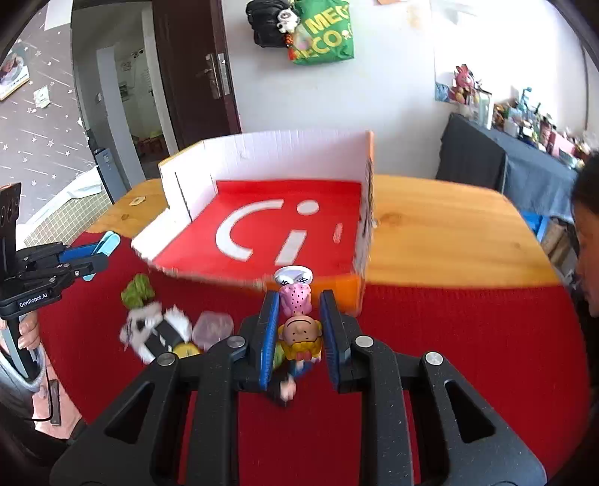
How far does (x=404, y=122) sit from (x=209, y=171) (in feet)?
3.789

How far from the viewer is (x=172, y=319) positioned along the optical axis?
186 mm

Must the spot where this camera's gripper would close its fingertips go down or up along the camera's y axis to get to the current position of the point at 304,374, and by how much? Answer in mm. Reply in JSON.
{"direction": "down", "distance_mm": 70}

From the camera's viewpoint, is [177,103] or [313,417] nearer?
[313,417]

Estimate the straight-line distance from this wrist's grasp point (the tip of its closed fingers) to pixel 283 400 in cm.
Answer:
7.8

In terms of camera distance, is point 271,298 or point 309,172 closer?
point 271,298

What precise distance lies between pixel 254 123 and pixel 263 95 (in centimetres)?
20.1

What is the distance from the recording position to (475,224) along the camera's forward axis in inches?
10.97

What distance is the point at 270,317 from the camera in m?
0.088

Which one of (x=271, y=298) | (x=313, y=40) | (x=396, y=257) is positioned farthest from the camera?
(x=313, y=40)

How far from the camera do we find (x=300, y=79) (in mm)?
1095

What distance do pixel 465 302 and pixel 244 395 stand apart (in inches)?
8.78

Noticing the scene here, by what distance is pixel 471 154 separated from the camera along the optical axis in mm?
710

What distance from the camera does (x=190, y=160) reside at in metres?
0.329

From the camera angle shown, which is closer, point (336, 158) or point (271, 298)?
point (271, 298)

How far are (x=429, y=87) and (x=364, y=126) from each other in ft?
1.537

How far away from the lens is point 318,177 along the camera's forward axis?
34.3 cm

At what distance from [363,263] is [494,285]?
0.594ft

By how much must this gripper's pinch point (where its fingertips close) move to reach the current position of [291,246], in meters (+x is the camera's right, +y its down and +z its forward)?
(-0.009, -0.027, 0.146)

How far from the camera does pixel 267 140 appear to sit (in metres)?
0.331

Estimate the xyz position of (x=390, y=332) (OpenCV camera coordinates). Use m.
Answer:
(0.080, 0.081, 0.177)

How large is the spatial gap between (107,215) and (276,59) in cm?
119.1

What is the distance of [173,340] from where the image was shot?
0.173 metres

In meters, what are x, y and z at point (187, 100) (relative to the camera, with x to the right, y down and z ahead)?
(-0.699, -0.871, 1.149)

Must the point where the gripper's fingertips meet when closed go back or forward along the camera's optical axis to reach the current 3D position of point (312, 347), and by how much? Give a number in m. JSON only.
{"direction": "back", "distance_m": 0.033}

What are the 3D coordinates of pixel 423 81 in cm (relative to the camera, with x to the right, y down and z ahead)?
(66.9, -83.9, 88.4)

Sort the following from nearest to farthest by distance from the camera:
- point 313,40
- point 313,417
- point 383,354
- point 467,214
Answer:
point 383,354 < point 313,417 < point 467,214 < point 313,40
